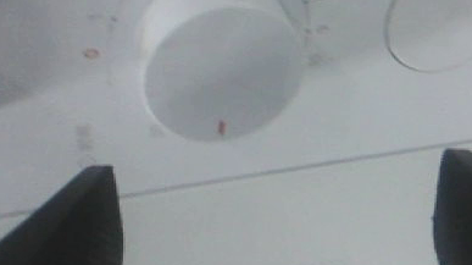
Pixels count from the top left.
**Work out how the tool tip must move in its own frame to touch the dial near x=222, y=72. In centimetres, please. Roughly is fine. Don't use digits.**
Left by one centimetre, up by two centimetres, forward by two centimetres.

